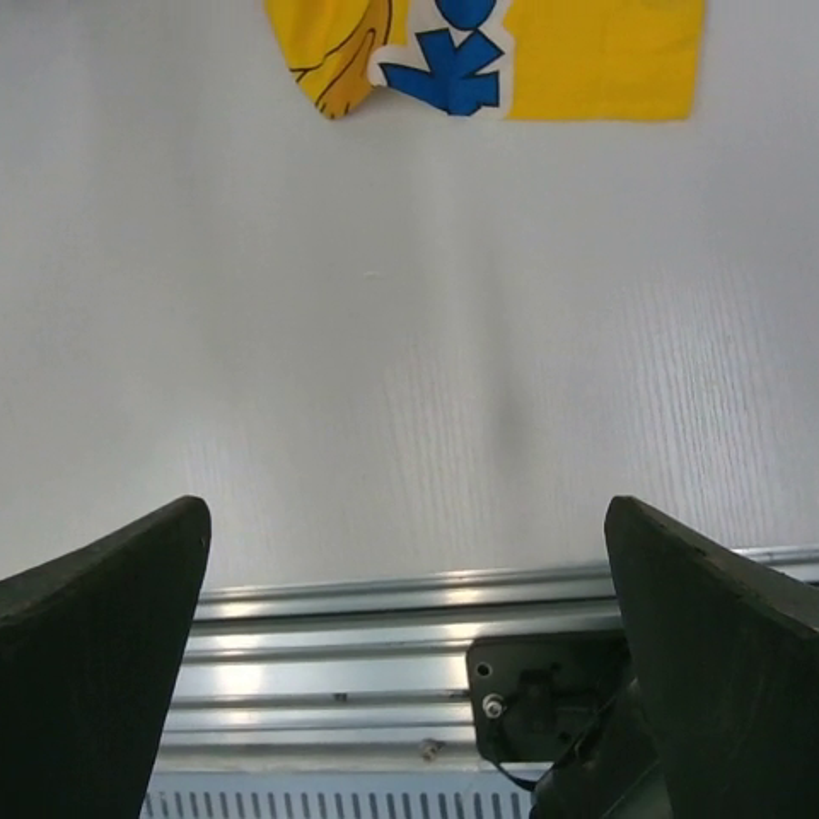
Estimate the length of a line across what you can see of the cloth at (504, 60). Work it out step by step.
Real size: about 21.9 cm
Edges: (287, 60), (698, 60)
Apparent size = 698 - 287 = 411 px
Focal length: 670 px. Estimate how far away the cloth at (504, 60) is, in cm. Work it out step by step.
Distance from the camera = focal length * real size / apparent size = 670 * 21.9 / 411 = 35.7 cm
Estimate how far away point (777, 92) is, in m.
0.327
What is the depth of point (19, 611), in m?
0.082
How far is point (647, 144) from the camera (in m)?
0.341
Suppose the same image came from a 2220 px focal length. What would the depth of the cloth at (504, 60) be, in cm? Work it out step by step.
Distance from the camera = focal length * real size / apparent size = 2220 * 21.9 / 411 = 118.3 cm
